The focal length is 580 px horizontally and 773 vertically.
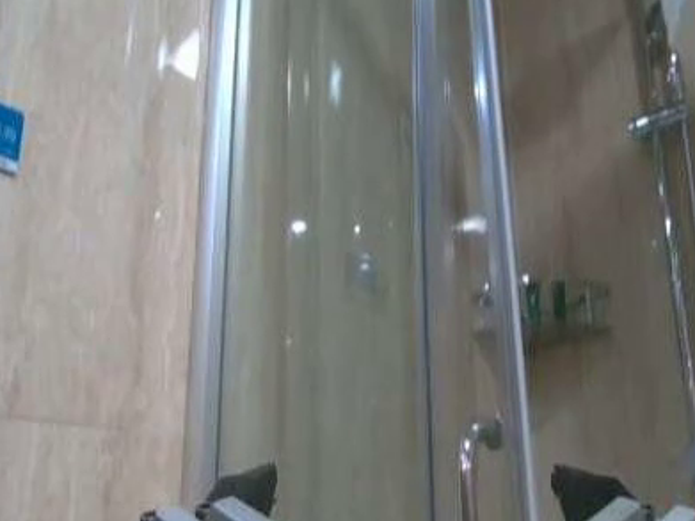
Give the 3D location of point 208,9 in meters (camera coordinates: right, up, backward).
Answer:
(-0.215, 0.294, -0.932)

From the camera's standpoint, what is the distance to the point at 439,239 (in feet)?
1.738

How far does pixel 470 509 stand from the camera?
448 millimetres

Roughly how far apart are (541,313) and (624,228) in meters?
0.225

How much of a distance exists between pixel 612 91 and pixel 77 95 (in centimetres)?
108.5

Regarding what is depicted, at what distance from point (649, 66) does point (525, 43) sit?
366 millimetres

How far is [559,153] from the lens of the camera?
1370 millimetres

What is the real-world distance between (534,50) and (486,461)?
1.204 m

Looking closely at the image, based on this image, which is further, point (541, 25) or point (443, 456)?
point (541, 25)

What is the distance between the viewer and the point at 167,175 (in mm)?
827

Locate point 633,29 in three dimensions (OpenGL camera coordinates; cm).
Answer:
(64.4, 38.9, -126.8)

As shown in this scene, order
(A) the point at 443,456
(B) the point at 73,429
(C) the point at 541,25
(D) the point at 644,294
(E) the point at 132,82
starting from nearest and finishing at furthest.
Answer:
1. (A) the point at 443,456
2. (B) the point at 73,429
3. (E) the point at 132,82
4. (D) the point at 644,294
5. (C) the point at 541,25

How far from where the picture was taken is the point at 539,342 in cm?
129.1

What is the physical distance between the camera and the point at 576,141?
4.381 ft

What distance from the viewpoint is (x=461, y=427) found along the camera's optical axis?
47.8 centimetres

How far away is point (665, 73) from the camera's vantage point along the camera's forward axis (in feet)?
3.803

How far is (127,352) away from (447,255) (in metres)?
0.432

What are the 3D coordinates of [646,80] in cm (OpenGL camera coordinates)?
(65.0, 29.3, -122.3)

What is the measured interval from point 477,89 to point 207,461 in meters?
0.480

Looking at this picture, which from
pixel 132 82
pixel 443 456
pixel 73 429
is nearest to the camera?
pixel 443 456

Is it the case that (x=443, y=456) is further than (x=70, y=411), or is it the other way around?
(x=70, y=411)

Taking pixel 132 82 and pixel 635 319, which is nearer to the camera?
pixel 132 82

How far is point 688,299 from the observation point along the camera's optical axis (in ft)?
3.572
